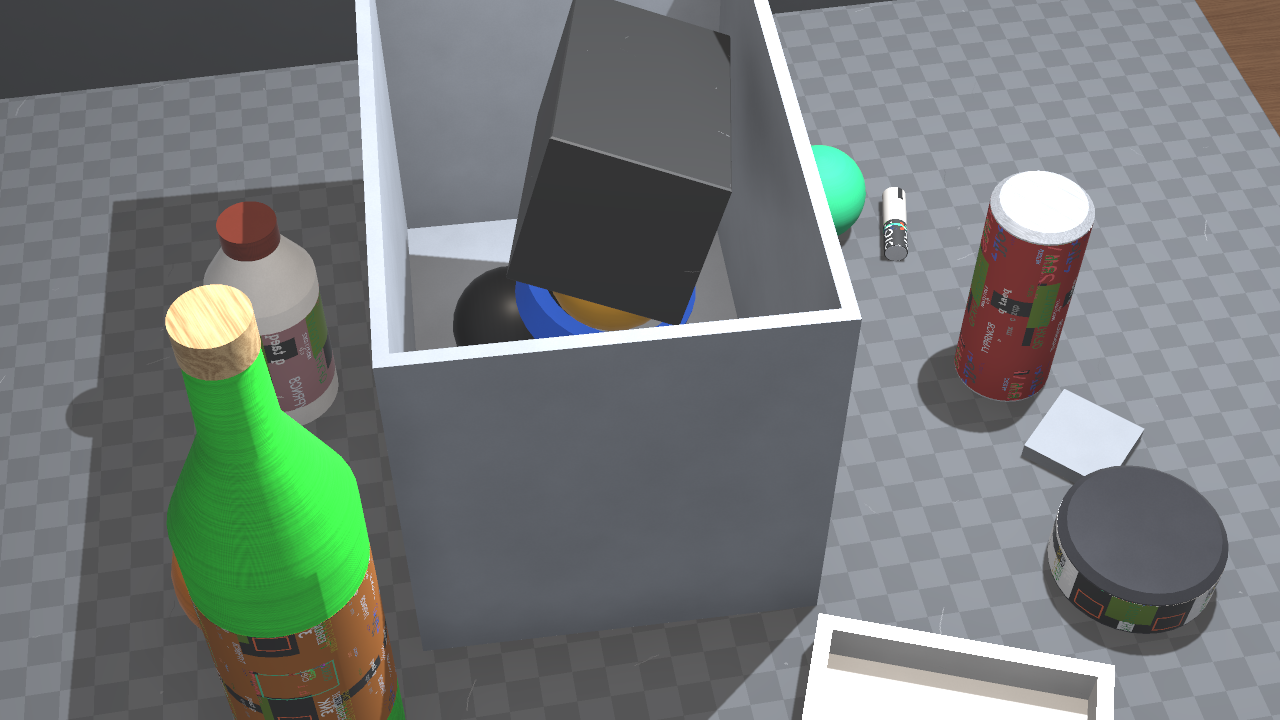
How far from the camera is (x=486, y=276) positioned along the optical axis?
0.93 meters

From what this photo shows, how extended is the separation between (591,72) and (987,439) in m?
0.31

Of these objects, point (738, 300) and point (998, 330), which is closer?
point (998, 330)

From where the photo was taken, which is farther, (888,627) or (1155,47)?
(1155,47)

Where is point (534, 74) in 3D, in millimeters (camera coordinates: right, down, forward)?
(-59, -160, 958)

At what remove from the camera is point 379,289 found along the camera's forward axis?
2.330 feet

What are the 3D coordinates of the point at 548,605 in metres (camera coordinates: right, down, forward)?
(-0.045, 0.120, 0.834)

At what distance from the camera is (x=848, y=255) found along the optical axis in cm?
102.8

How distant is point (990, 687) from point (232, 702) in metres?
0.36

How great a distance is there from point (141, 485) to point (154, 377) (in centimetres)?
7.5

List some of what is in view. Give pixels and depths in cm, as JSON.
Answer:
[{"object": "tile", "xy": [1081, 438], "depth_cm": 92.7}]

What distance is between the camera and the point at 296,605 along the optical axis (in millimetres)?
670

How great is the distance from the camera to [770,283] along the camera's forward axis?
86.9 cm

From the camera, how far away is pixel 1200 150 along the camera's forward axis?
1.09m

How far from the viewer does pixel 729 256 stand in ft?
3.27

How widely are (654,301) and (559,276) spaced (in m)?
0.04

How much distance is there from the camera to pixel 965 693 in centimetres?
83.4

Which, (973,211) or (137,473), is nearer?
(137,473)
